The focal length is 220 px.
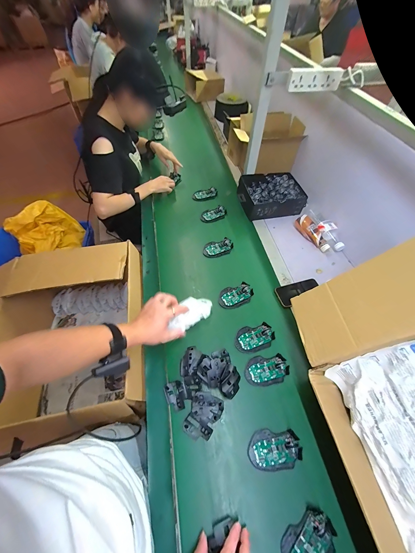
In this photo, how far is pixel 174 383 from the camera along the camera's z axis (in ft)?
1.87

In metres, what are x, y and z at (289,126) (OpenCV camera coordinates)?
(0.384, -0.699, 1.045)

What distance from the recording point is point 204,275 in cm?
77.0

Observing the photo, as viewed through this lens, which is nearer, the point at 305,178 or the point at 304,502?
the point at 304,502

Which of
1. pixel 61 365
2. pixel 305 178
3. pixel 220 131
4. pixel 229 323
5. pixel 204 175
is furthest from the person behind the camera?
pixel 220 131

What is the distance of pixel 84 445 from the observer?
40.5 cm

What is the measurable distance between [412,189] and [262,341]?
1.939 ft

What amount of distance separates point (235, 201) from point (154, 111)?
46.8cm

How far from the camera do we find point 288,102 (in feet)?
3.17

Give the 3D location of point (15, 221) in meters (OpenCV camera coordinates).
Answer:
(-1.047, -0.298, 1.226)

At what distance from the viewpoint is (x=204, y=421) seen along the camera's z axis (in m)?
0.53

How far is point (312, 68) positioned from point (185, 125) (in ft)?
3.39

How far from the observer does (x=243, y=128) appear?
1026 millimetres

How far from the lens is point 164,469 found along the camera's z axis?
0.49 m

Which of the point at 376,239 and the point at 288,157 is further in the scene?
the point at 288,157

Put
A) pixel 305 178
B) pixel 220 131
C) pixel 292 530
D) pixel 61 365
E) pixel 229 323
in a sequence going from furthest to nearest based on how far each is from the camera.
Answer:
pixel 220 131 > pixel 305 178 > pixel 229 323 > pixel 292 530 > pixel 61 365

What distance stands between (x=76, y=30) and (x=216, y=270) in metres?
2.44

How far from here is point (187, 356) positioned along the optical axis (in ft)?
1.94

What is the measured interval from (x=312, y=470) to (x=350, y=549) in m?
0.12

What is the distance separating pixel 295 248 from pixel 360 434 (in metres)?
0.59

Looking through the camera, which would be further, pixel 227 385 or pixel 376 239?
pixel 376 239

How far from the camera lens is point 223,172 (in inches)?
44.92

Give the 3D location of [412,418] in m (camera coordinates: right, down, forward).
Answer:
(0.368, 0.255, 0.403)
